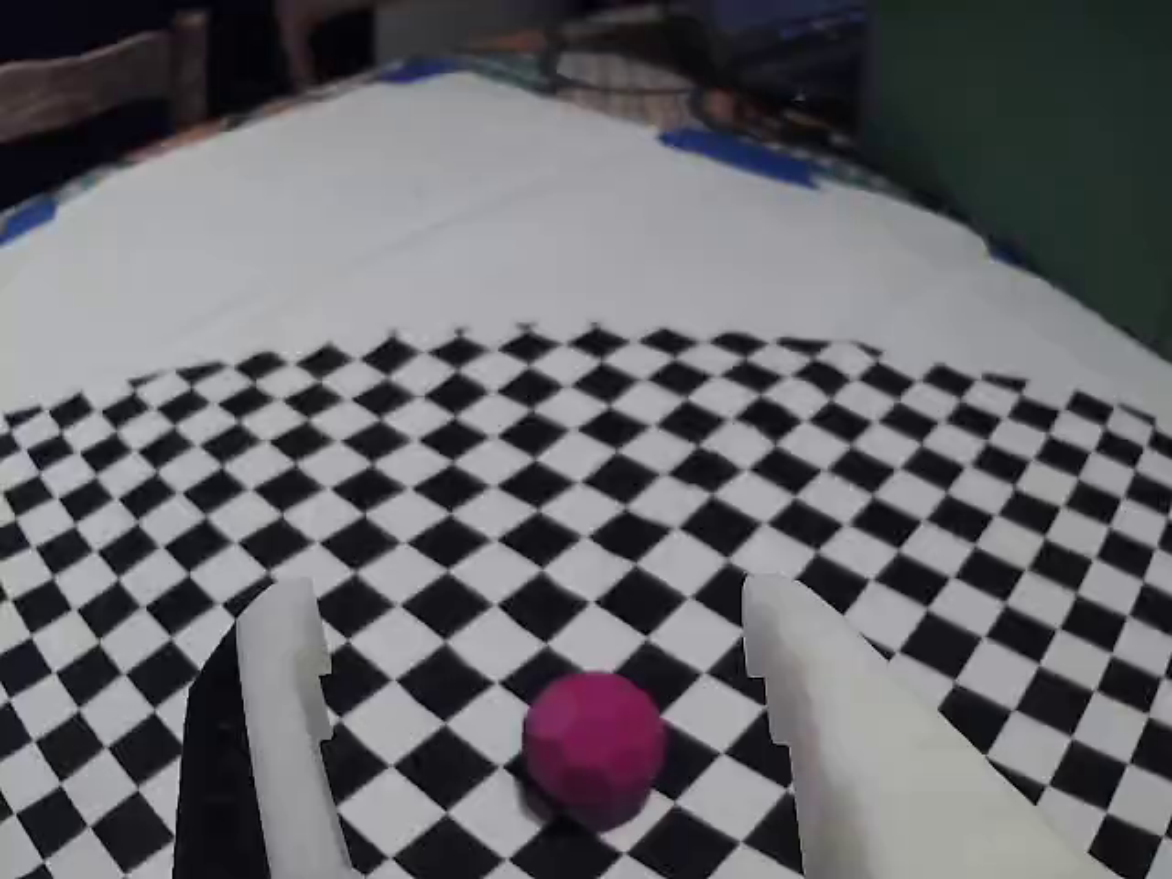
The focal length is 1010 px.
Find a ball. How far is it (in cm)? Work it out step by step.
Position in the image: (596, 742)
Edge pixels: (537, 697), (651, 790)
Apparent size = √((651 − 537)² + (790 − 697)²) = 147 px
True size ≈ 3.4 cm
Distance = focal length × true size / apparent size = 1010 × 3.4 / 147 = 23.4 cm
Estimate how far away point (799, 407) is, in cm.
37.5
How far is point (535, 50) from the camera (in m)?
0.784
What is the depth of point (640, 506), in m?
0.323
